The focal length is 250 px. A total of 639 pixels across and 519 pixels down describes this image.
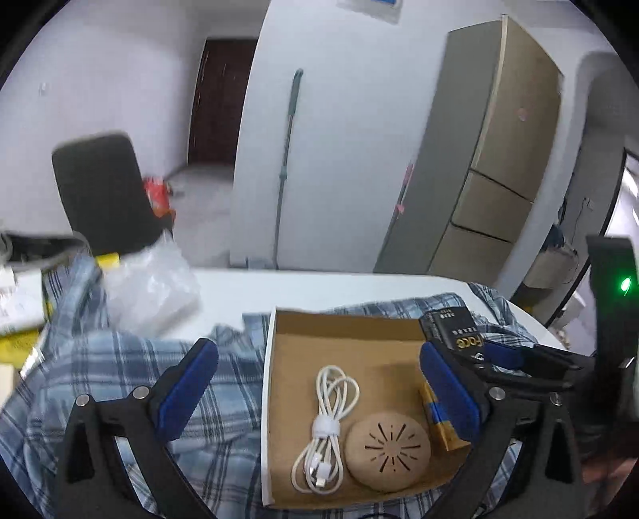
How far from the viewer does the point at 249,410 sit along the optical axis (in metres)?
0.179

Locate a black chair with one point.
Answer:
(104,188)

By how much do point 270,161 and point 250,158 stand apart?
0.101m

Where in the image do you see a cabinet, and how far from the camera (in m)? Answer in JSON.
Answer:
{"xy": [491, 159], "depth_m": 0.733}

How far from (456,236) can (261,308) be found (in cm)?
94.4

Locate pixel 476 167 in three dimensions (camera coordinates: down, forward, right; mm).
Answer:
(-400, 754, 615)

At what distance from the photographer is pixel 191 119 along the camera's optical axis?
285.9cm

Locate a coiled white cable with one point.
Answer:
[325, 428]

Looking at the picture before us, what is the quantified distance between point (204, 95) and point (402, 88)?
3.205 metres

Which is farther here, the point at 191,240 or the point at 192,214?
the point at 192,214

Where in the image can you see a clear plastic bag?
(152, 288)

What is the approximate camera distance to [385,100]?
0.990m

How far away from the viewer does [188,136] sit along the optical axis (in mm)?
2981

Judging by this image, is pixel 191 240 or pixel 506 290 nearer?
pixel 506 290

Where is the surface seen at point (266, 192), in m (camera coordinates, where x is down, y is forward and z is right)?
(-0.397, 1.208, -0.273)

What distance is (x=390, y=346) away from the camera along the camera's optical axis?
0.276 m

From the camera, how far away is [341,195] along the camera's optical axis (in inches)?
50.15

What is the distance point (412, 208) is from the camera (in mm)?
1227

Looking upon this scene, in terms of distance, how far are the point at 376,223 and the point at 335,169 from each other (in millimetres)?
410

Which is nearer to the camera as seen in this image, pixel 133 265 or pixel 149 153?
pixel 133 265

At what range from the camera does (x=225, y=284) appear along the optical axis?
319mm

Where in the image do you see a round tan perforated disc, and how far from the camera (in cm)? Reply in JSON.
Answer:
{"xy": [388, 448], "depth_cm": 16.0}
